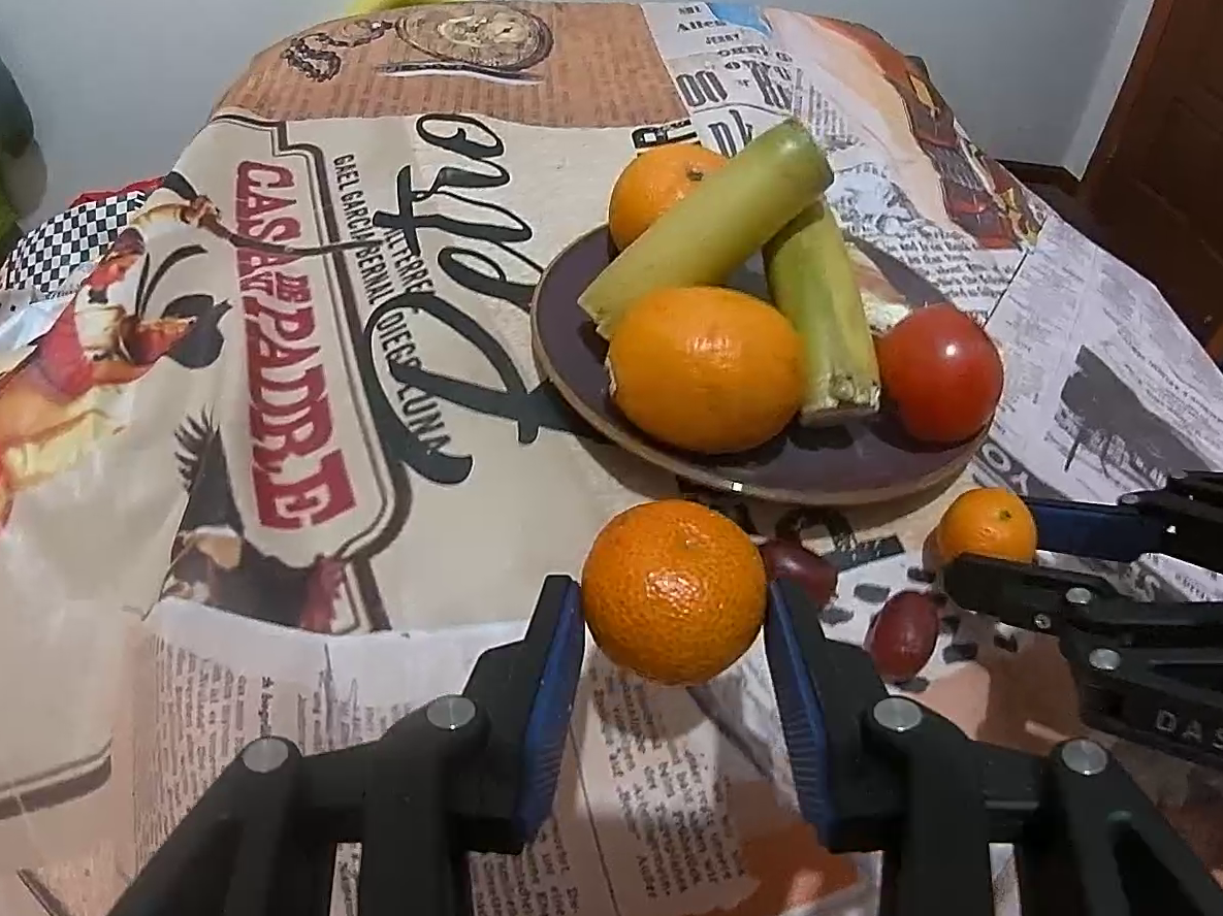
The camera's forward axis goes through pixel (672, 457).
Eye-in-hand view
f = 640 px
[request] so where's the tangerine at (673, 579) relative to the camera? x, y, z please, in centimeters, axes x forward, y right, z up.
[reply] (10.8, -0.1, -2.6)
